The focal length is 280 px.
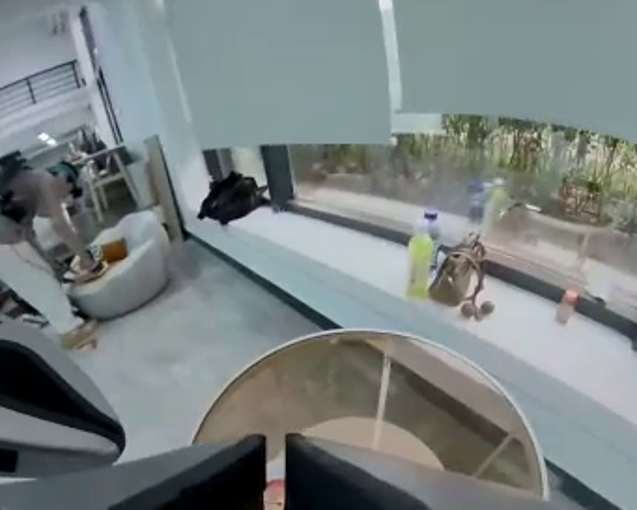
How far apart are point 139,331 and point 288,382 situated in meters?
1.349

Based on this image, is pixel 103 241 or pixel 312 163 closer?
pixel 312 163

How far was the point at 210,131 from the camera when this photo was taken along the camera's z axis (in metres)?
1.960

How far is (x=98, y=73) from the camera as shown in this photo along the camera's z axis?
209.67 inches

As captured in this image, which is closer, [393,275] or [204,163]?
[393,275]

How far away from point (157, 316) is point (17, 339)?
5.757ft

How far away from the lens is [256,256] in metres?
1.650

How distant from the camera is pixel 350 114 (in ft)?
3.492

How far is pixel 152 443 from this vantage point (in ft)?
2.757

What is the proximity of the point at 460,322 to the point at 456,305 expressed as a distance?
2.48 inches

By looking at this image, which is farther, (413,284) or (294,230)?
(294,230)

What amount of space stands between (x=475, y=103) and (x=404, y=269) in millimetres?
579

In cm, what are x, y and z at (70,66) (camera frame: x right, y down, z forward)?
(-667.2, -572.9, 555.4)

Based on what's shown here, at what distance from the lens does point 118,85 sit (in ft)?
8.759

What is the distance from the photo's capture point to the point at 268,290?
1.720m

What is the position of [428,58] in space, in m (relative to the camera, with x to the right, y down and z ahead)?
(0.340, -0.588, 0.770)

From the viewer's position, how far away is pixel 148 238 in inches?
76.16

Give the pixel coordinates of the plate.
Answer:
(372, 441)
